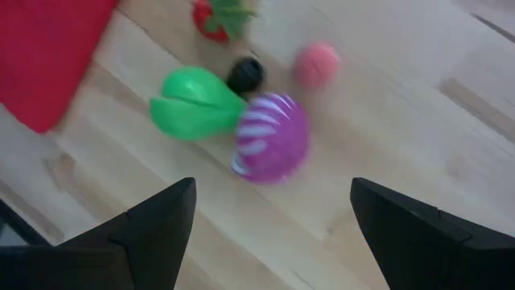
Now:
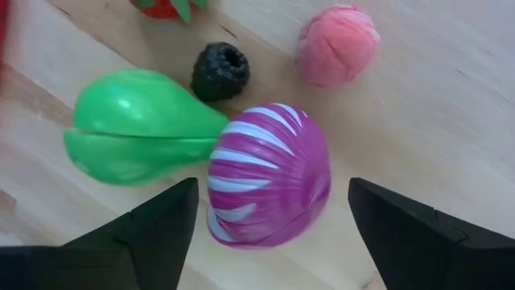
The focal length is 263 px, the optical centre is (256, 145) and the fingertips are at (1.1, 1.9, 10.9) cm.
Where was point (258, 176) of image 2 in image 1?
[266, 127]
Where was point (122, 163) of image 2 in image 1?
[184, 121]
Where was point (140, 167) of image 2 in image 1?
[193, 125]
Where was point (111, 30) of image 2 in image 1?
[176, 44]
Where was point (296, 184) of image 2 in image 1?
[289, 137]
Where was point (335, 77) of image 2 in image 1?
[314, 80]
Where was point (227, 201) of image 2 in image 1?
[247, 142]
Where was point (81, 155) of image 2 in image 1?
[160, 112]
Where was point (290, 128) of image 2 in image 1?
[287, 105]
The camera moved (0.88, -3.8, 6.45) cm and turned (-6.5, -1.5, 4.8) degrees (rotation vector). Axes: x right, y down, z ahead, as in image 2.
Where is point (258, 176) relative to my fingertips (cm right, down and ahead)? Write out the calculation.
In image 1: (266, 127)
Lens distortion: small
With the camera's turn undone = (266, 127) rotated by (6.5, 1.5, -4.8) degrees = (270, 96)
Parallax in y = 96 − 176 = -80 px
Pixels from centre = 96 − 145 = -49 px
Depth = (focal length × move down − pixels from centre × move ahead) ÷ parallax = (263 × (-3.8) − (-49) × 6.45) ÷ (-80) = (-999.4 − (-316.05)) ÷ (-80) = -683.35 ÷ (-80) = 8.5 cm
Right of the camera = (x − centre x) × depth ÷ focal length = (258 − 256) × 8.5 ÷ 263 = 0.1 cm
Down from the camera = (y − centre y) × depth ÷ focal length = (176 − 145) × 8.5 ÷ 263 = 1.0 cm
From the fingertips = (right, down, depth) − fingertips = (0.1, 1.0, 8.5) − (1.1, 1.9, 10.9) = (-1.0, -0.9, -2.4) cm
Would closing now pinch that exact spot? maybe
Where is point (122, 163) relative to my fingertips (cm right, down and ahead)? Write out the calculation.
In image 1: (184, 121)
Lens distortion: small
With the camera's turn undone = (184, 121) rotated by (6.5, 1.5, -4.8) degrees = (187, 97)
Parallax in y = 97 − 163 = -66 px
Pixels from centre = 97 − 145 = -48 px
Depth = (focal length × move down − pixels from centre × move ahead) ÷ parallax = (263 × (-3.8) − (-48) × 6.45) ÷ (-66) = (-999.4 − (-309.6)) ÷ (-66) = -689.8 ÷ (-66) = 10.5 cm
Right of the camera = (x − centre x) × depth ÷ focal length = (122 − 256) × 10.5 ÷ 263 = -5.3 cm
Down from the camera = (y − centre y) × depth ÷ focal length = (163 − 145) × 10.5 ÷ 263 = 0.7 cm
From the fingertips = (right, down, depth) − fingertips = (-5.3, 0.7, 10.5) − (1.1, 1.9, 10.9) = (-6.4, -1.2, -0.4) cm
Would closing now pinch that exact spot? no
